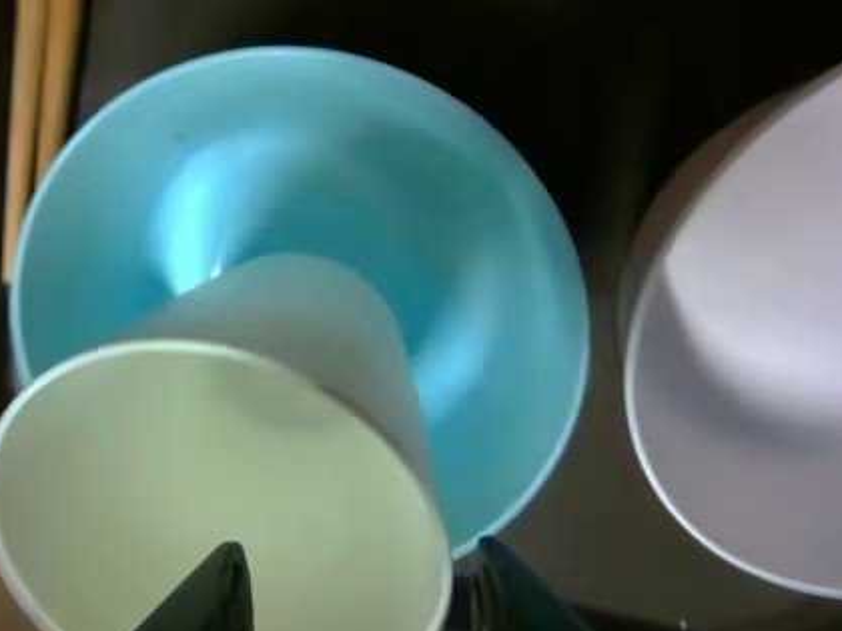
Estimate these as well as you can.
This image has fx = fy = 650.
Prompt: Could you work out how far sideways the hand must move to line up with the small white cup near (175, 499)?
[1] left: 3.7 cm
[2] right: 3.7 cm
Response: [1]

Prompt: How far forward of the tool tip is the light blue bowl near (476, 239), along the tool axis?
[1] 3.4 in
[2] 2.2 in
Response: [1]

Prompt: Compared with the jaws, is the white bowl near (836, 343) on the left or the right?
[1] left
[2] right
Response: [2]

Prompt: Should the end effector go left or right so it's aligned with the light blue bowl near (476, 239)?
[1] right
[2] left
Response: [1]

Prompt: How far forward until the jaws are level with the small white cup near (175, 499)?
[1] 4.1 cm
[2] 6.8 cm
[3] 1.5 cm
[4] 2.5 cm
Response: [1]

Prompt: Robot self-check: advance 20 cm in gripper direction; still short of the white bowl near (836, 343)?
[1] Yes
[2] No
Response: [2]

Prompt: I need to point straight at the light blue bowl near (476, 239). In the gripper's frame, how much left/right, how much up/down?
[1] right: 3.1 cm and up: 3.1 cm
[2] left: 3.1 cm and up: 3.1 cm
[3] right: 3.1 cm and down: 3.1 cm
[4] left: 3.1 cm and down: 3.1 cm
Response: [1]

